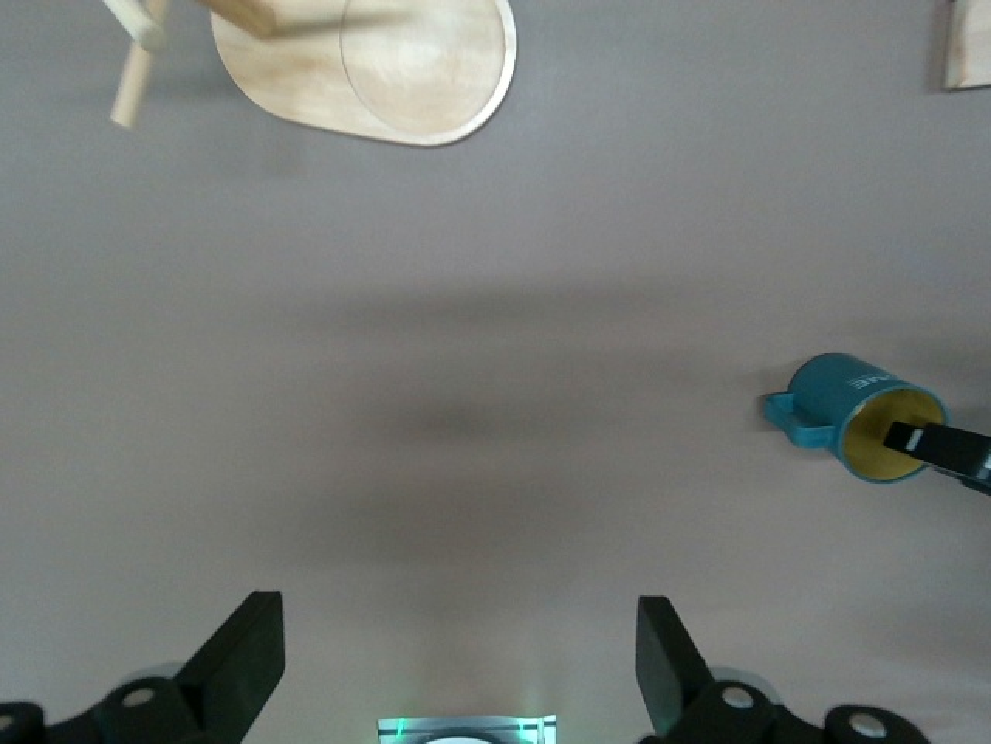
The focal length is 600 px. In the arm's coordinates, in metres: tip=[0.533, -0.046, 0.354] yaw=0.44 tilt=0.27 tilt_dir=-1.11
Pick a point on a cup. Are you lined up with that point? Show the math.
Cup: pixel (841, 403)
Spot straight below the gripper: (484, 301)
Gap right in the image ≈ 0.270 m
Gap up in the image ≈ -0.066 m
Image right, in the arm's axes = (cos(yaw), sin(yaw)) = (cos(0.44), sin(0.44)) = (0.905, 0.426)
Image up, in the arm's axes = (-sin(yaw), cos(yaw)) = (-0.426, 0.905)
Move = gap right × image right + gap up × image up = 0.270 × (0.905, 0.426) + (-0.066) × (-0.426, 0.905) = (0.272, 0.055) m
New position = tip + move = (0.533, -0.046) + (0.272, 0.055) = (0.805, 0.009) m
Length of the move = √(0.272² + 0.055²) = 0.278 m
Lined up (within 0.02 m)? 0.278 ≥ 0.02, so no
